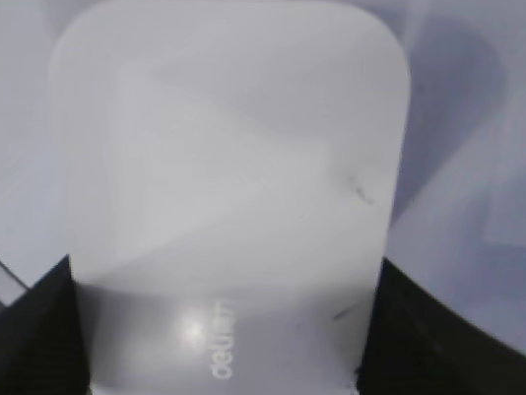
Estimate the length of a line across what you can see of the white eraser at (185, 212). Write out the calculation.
Real span ≈ 6.0 cm
Endpoints: (66, 212), (390, 212)
Span in the image = 390 - 66 = 324 px
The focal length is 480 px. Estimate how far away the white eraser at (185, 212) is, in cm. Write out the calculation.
Distance from the camera = focal length · real span / span in the image = 480 · 6.0 / 324 = 8.9 cm
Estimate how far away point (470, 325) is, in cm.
8.1
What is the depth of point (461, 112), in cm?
11.4
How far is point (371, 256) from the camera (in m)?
0.093
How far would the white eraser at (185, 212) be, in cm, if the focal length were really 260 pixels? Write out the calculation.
Distance from the camera = focal length · real span / span in the image = 260 · 6.0 / 324 = 4.8 cm
